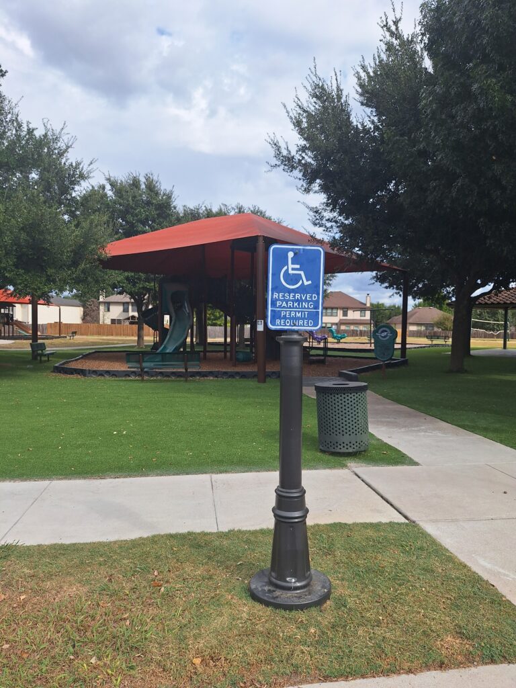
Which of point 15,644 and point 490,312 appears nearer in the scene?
point 15,644

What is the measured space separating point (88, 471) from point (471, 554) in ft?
13.4

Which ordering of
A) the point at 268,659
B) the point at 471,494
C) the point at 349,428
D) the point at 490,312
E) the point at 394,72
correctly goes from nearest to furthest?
the point at 268,659 < the point at 471,494 < the point at 349,428 < the point at 394,72 < the point at 490,312

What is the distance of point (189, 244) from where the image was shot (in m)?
15.7

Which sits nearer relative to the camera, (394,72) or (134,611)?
(134,611)

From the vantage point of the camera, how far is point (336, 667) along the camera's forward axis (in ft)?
8.50

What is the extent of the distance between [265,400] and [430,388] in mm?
5075

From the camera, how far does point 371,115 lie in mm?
15586

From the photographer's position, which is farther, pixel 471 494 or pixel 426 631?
pixel 471 494

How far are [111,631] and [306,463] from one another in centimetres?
373

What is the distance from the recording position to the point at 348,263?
18.1m

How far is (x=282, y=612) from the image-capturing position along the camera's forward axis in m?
3.05

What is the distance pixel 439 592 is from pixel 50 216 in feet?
49.1

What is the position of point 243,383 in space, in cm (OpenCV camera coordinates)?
(-40, 110, 1447)

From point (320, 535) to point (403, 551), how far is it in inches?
25.3

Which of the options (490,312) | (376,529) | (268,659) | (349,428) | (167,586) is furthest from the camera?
(490,312)

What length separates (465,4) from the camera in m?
9.88

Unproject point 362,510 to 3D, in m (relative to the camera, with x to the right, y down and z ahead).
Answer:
(0.95, 1.52, 4.72)

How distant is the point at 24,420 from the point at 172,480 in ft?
14.6

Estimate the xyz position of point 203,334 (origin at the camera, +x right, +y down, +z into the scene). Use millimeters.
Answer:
(-2559, -429, 24438)

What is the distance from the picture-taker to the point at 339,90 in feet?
51.7

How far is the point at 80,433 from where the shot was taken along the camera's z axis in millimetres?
7805

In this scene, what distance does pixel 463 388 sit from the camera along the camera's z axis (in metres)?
13.7
